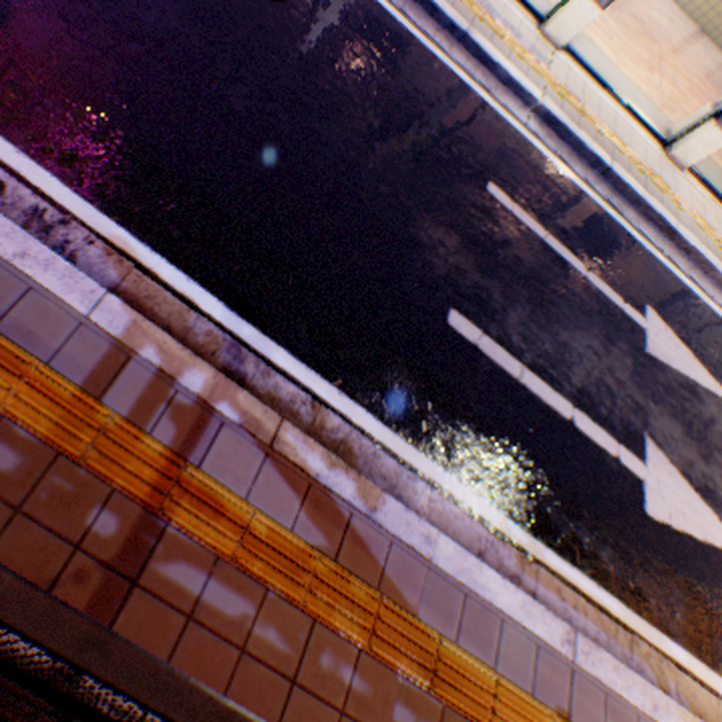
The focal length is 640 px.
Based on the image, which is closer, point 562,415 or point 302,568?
point 302,568

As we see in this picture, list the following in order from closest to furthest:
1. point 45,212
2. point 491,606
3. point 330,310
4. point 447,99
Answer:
point 45,212 → point 491,606 → point 330,310 → point 447,99

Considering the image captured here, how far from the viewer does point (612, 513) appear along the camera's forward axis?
20.8 feet

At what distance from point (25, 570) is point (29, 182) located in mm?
2365

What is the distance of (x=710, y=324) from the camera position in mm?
9244

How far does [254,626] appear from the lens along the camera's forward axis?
12.3 feet

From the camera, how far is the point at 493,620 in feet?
15.7

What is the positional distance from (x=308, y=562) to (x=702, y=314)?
7.45 m

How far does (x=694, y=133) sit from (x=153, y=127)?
345 inches

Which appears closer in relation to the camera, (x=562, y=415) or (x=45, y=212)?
(x=45, y=212)

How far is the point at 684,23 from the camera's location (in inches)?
580

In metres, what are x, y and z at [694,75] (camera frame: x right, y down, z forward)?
(7.08, -6.11, 13.32)

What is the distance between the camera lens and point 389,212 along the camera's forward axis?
603 centimetres

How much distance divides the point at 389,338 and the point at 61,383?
2.71 meters

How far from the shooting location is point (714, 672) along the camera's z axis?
6376mm

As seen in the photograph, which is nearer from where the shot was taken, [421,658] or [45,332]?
[45,332]

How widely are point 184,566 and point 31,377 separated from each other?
1.31m

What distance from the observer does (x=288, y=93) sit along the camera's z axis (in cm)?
578

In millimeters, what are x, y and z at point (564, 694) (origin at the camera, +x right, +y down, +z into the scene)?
(1369, 2228, 4925)

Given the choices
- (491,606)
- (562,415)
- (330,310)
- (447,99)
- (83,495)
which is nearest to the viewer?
(83,495)

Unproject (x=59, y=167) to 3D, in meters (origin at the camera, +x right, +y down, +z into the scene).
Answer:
(-2.06, -1.32, 4.13)

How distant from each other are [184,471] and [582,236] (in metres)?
6.13

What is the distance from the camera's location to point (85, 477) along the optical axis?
11.3 feet
